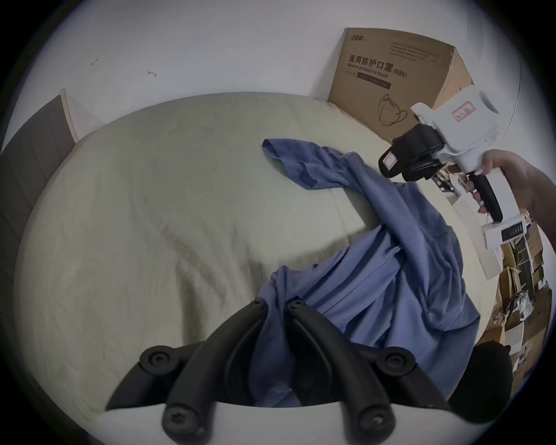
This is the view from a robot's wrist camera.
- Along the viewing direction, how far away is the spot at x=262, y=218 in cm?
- roughly 18.5 centimeters
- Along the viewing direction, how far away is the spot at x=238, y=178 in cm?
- roughly 22.1 centimeters
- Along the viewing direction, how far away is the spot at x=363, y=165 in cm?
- roughly 23.8 centimeters
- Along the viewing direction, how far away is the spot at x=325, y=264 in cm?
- roughly 13.6 centimeters
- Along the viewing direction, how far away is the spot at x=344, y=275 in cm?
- roughly 13.8 centimeters
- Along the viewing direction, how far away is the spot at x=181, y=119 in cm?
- roughly 35.0 centimeters
